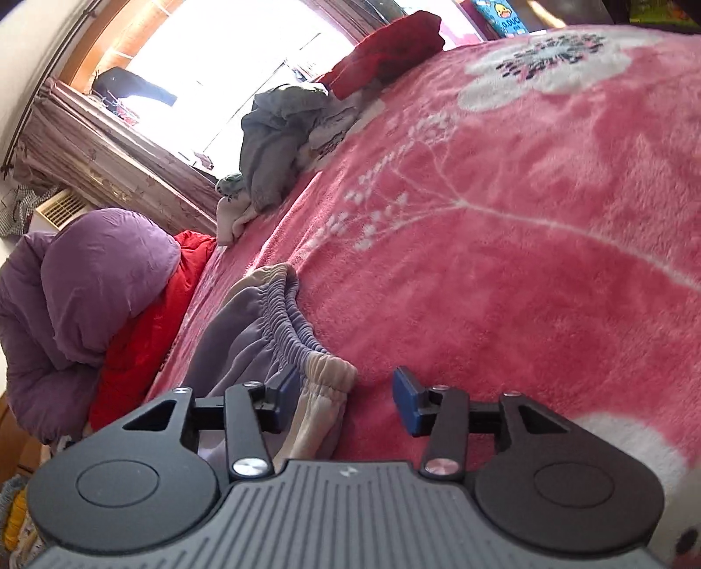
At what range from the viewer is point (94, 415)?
653 mm

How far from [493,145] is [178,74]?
378.6cm

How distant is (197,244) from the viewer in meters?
1.119

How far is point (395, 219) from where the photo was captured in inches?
9.84

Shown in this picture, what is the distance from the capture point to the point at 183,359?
0.497 meters

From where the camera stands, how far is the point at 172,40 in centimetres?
227.0

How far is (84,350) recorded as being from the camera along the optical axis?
0.652m

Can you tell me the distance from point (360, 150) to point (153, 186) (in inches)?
79.63

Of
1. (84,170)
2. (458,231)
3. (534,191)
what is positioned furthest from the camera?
(84,170)

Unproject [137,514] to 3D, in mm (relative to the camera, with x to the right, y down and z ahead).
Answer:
(-36, 38, 37)

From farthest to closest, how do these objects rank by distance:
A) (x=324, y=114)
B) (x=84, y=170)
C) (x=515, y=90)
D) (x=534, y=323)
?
(x=84, y=170)
(x=324, y=114)
(x=515, y=90)
(x=534, y=323)

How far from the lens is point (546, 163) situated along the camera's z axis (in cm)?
15.4

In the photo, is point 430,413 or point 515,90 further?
point 515,90

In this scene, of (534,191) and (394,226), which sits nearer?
(534,191)

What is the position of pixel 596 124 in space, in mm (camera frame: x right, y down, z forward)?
(148, -101, 130)

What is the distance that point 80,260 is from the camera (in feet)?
1.992

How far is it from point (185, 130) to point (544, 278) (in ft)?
12.180

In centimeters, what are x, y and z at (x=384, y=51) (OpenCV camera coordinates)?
(7.9, -49.8, 52.6)

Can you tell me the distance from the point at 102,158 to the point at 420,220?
243.1 centimetres

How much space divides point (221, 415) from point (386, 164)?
0.984 ft

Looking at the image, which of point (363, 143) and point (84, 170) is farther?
point (84, 170)

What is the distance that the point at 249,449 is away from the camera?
0.062 metres

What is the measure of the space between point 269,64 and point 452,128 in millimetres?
3440
